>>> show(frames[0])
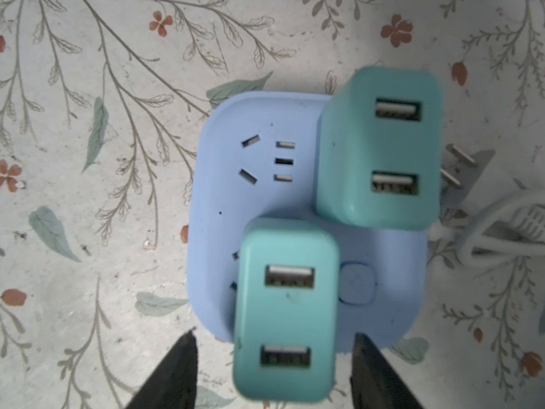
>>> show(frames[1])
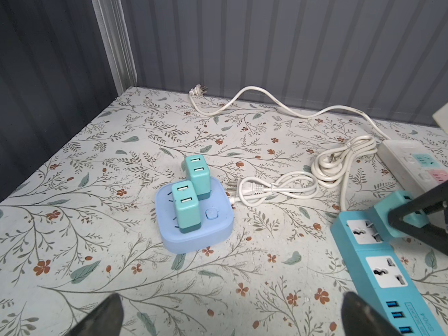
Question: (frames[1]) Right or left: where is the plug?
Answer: right

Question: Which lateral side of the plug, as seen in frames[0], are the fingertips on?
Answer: left

